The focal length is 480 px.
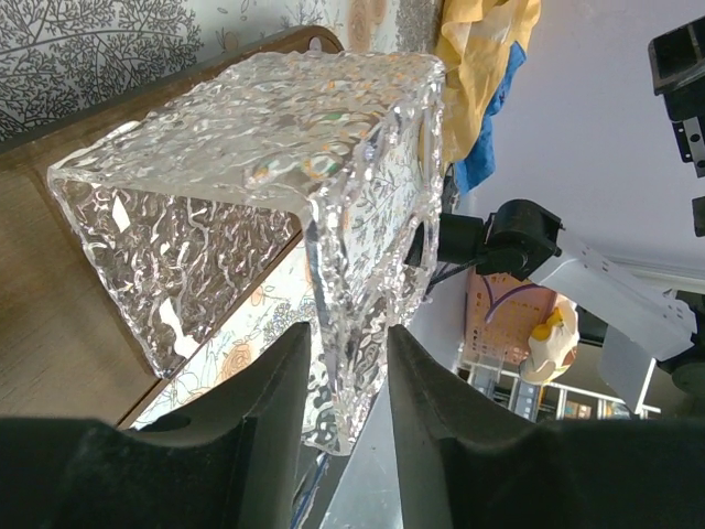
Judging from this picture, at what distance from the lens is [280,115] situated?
0.435 ft

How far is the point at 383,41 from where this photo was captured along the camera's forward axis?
1.289ft

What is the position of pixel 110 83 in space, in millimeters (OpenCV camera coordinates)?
(-87, -65, 171)

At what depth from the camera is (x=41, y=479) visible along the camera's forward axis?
0.031 metres

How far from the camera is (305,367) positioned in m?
0.124

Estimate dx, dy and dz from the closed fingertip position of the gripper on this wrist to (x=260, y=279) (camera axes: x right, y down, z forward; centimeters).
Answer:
(-4.3, -1.3, 8.1)

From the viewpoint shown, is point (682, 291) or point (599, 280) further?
point (682, 291)

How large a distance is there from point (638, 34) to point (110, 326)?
2.526ft

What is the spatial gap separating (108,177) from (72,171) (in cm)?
1.4

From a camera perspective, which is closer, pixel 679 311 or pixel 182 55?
pixel 182 55

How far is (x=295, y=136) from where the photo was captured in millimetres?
120

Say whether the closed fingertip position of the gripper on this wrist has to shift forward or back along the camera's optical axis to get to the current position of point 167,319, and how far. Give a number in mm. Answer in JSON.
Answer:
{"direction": "forward", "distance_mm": 26}

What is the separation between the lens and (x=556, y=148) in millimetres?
799

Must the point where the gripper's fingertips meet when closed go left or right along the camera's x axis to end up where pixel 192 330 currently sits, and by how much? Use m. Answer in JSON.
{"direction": "left", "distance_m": 0.063}

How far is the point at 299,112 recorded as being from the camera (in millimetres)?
132

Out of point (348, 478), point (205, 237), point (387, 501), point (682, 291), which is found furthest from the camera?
point (682, 291)

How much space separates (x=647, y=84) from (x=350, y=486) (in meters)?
0.689

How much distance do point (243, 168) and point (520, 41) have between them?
0.620 meters

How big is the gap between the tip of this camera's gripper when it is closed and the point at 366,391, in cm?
2.1

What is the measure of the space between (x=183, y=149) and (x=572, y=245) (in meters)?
0.520

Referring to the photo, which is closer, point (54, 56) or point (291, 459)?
point (291, 459)

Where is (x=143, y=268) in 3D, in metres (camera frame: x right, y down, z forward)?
(-0.071, 0.001, 0.161)

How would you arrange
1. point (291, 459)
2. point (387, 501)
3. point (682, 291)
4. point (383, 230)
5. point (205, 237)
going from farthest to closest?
1. point (682, 291)
2. point (387, 501)
3. point (205, 237)
4. point (383, 230)
5. point (291, 459)

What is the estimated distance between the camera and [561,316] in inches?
35.51

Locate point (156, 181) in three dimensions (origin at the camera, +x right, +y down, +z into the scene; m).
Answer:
(-0.046, -0.019, 0.111)

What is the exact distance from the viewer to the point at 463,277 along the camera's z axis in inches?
37.37
